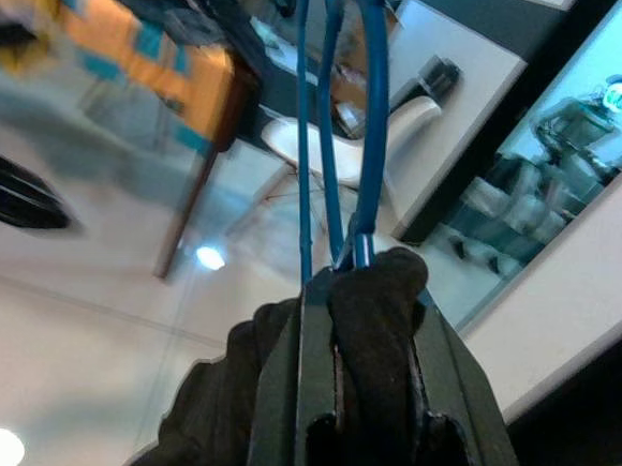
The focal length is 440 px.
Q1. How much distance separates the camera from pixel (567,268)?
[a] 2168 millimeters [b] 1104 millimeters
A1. [b]

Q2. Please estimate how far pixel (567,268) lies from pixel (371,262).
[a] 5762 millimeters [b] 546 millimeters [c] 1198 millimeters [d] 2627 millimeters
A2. [c]

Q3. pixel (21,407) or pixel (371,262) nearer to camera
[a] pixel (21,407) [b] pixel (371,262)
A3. [b]

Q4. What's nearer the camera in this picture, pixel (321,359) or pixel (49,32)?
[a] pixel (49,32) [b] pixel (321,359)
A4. [b]

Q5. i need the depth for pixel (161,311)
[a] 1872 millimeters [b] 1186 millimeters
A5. [b]

